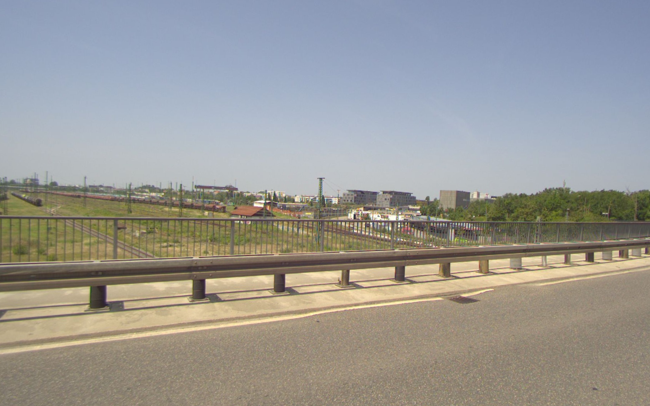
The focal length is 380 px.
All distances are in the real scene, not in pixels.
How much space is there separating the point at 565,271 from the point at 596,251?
552 cm

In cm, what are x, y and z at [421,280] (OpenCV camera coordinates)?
(196, 151, 766)

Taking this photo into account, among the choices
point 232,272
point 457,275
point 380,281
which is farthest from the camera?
point 457,275

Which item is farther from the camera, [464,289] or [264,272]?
[464,289]

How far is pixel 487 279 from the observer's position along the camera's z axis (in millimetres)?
8233

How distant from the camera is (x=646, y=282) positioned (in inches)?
340

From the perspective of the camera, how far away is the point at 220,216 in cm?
859

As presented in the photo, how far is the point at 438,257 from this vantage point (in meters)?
7.86

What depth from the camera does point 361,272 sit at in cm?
820

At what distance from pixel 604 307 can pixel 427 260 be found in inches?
120

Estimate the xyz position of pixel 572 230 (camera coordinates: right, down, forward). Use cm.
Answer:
(1134, 122, 1726)

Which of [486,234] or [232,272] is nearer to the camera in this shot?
[232,272]

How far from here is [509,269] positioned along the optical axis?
925cm

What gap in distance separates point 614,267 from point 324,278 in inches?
361

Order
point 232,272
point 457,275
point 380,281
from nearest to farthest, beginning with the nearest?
point 232,272, point 380,281, point 457,275

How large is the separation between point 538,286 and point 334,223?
196 inches

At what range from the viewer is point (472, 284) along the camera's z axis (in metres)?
7.78

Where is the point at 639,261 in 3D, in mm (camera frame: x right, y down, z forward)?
(10184, 1830, 12158)

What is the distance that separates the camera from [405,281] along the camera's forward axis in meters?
7.53

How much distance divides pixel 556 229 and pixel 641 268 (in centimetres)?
533

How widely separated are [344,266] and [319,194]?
71104 mm

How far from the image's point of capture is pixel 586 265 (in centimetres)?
1068

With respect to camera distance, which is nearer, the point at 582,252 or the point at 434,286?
the point at 434,286
